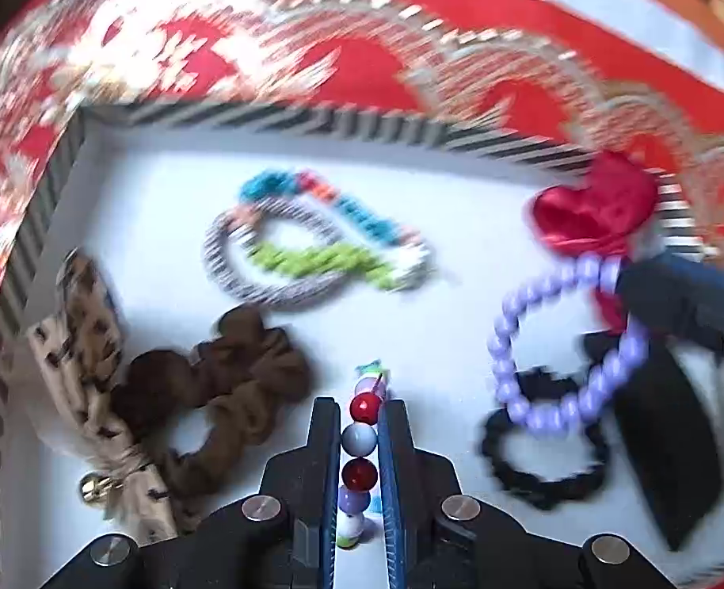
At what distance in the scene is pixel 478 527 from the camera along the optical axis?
75 mm

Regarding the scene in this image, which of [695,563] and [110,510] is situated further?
[695,563]

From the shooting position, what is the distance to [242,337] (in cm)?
17.6

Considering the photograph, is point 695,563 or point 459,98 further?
point 459,98

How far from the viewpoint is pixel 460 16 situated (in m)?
0.276

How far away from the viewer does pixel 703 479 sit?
0.547 feet

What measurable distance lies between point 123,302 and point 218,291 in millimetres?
42

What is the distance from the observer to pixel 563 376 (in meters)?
0.212

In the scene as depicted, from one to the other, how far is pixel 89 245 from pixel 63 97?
11.7cm

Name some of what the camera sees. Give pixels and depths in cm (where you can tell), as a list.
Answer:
- white striped-rim tray [354,127]: 22.3 cm
- multicoloured bead bracelet [360,444]
- black scrunchie [544,468]: 19.3 cm
- leopard bow [85,361]: 14.2 cm
- brown scrunchie [219,388]: 16.4 cm
- black clip [671,456]: 17.2 cm

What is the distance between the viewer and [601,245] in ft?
0.734

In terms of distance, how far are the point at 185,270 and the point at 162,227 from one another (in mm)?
26

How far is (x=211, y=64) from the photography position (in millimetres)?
253

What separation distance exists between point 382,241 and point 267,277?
55 millimetres

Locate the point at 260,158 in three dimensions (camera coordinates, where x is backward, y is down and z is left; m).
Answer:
(-0.232, -0.067, 0.050)

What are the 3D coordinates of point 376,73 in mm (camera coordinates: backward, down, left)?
(-262, -127, -9)

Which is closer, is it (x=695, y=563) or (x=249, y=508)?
(x=249, y=508)

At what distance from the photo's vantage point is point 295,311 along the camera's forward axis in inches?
8.00
